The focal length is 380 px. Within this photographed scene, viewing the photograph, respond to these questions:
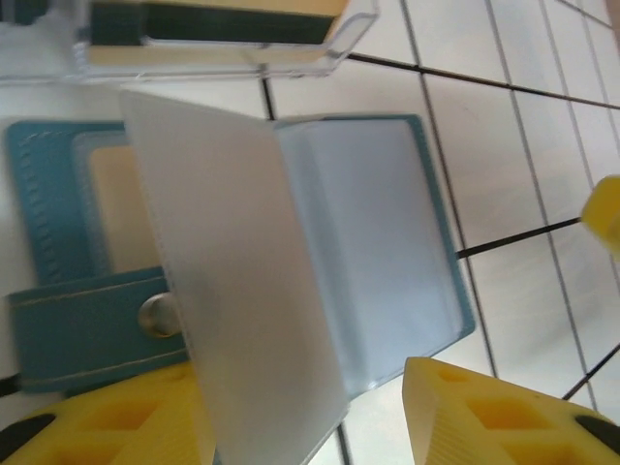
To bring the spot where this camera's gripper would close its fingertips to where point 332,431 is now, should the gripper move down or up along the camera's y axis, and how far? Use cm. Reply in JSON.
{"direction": "down", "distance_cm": 3.3}

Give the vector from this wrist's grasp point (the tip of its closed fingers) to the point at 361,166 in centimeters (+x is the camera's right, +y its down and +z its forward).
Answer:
(1.9, -6.1, 5.3)

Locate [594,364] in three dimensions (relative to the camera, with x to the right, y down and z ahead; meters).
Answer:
(0.194, 0.088, 0.256)

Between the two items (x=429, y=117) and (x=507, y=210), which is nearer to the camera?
(x=429, y=117)

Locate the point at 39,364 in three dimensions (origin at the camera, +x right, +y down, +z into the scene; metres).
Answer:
(-0.054, 0.026, 0.076)

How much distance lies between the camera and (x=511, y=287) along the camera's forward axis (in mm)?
214

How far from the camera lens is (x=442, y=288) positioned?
163mm

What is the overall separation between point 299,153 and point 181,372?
80 mm

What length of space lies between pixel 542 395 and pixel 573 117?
33.3 cm

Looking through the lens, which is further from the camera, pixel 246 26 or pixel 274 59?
pixel 274 59

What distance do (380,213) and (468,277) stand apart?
7.6 centimetres

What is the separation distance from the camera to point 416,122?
173 millimetres

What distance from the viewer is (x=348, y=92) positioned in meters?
0.167

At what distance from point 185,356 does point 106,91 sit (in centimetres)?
7.9

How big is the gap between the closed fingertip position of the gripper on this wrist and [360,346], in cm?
4.3

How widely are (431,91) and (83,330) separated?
0.195 metres

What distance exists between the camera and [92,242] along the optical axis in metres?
0.095

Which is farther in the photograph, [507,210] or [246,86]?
[507,210]

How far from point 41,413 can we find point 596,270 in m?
0.346

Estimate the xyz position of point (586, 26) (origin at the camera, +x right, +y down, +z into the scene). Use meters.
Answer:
(0.280, -0.209, 0.382)

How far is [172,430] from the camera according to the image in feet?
0.210

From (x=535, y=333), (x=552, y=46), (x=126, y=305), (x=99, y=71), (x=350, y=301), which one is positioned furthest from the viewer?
(x=552, y=46)

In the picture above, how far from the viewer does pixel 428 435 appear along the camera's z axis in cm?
7.6

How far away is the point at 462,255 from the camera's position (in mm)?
194

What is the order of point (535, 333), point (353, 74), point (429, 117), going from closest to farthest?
1. point (353, 74)
2. point (429, 117)
3. point (535, 333)

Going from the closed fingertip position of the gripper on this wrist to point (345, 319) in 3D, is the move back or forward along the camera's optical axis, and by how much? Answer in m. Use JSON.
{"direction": "forward", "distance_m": 0.037}

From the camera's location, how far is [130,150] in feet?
0.339
